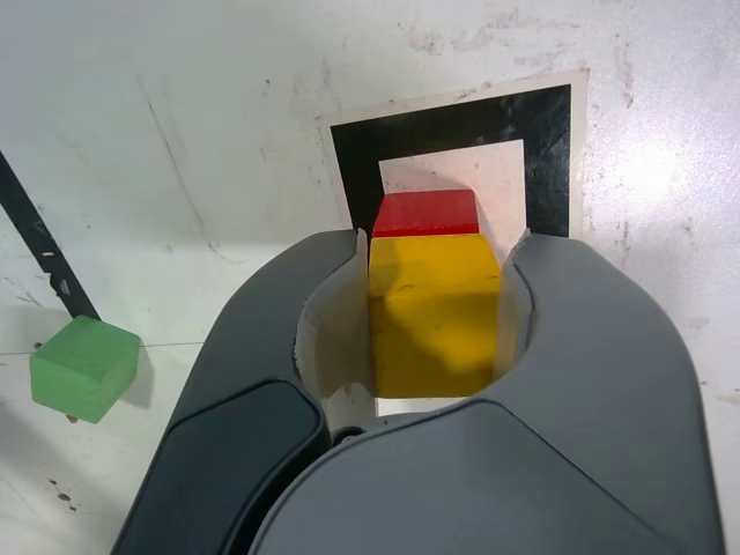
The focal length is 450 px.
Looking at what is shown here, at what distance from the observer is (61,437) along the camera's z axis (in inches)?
13.70

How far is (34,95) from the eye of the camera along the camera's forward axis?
0.209 meters

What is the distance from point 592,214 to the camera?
197mm

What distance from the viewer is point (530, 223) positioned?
0.668 ft

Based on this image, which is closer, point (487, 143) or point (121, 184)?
point (487, 143)

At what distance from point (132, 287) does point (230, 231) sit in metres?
0.077

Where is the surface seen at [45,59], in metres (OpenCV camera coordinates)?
(-0.143, -0.098, 0.199)

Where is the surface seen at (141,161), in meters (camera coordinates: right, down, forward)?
(-0.109, -0.057, 0.217)

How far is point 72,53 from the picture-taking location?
0.196 metres

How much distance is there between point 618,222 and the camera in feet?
0.647

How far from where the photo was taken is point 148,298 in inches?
10.29

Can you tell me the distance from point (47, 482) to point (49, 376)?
20.5cm

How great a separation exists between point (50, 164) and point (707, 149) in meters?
0.299

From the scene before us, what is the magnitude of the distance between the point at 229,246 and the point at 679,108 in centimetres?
20.7

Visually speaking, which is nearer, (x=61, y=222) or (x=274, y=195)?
(x=274, y=195)

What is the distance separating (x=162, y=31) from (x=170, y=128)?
40 mm

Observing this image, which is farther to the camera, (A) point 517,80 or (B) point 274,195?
(B) point 274,195

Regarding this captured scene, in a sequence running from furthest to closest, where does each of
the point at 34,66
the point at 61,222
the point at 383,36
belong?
the point at 61,222
the point at 34,66
the point at 383,36

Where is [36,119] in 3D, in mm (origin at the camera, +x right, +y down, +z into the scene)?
(-159, -76, 215)

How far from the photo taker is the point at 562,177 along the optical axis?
19.1cm

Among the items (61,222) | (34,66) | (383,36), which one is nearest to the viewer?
(383,36)

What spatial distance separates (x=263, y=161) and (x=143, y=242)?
0.285 ft

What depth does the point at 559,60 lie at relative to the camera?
0.169 metres
